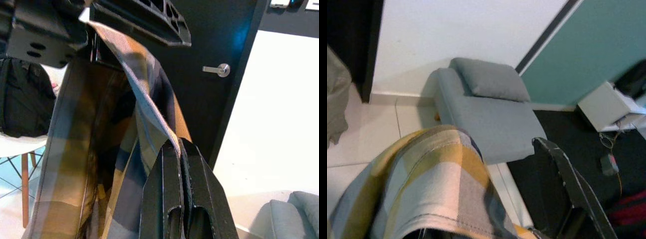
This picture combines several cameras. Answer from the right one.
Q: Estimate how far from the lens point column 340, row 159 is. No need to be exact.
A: Its depth is about 87 centimetres.
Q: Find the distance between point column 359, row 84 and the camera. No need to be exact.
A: Approximately 104 centimetres.
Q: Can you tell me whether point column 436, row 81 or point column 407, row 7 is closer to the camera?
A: Point column 407, row 7, it seems.
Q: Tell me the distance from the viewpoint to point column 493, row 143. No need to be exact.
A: 89 centimetres from the camera.
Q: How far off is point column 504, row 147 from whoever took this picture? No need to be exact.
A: Depth: 92 centimetres.
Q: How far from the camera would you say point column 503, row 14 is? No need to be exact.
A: About 94 centimetres.
